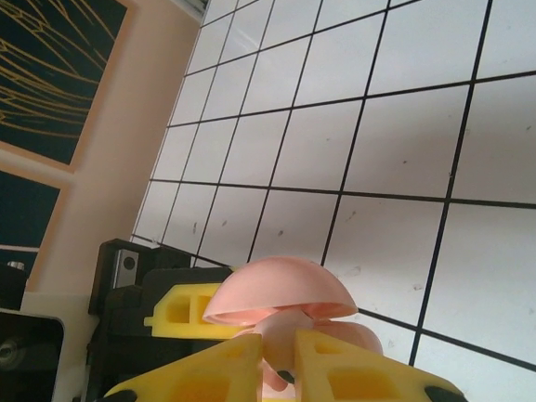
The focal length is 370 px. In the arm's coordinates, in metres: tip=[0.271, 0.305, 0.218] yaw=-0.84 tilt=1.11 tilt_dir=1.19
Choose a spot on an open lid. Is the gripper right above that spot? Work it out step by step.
Open lid: pixel (279, 285)
Going straight down, the gripper lands at: (280, 352)
Offset right in the picture ≈ -0.002 m
Offset up in the picture ≈ 0.018 m
Picture right, in the arm's axes = (cos(yaw), sin(yaw)) = (cos(-0.84), sin(-0.84)) = (0.667, -0.745)
Picture up, in the arm's axes = (-sin(yaw), cos(yaw)) = (0.745, 0.667)
Move = offset right × picture right + offset up × picture up = -0.002 × (0.667, -0.745) + 0.018 × (0.745, 0.667) = (0.012, 0.013) m
New position = tip + move = (0.271, 0.305) + (0.012, 0.013) = (0.283, 0.318) m
Length of the move = √(0.012² + 0.013²) = 0.018 m
Lined up (within 0.02 m)? 0.018 < 0.02, so yes
